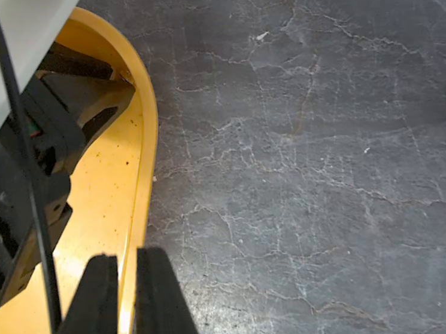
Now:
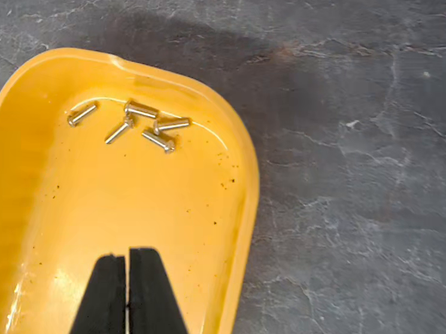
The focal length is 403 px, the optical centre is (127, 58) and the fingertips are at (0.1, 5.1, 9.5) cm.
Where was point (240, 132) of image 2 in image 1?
[136, 62]
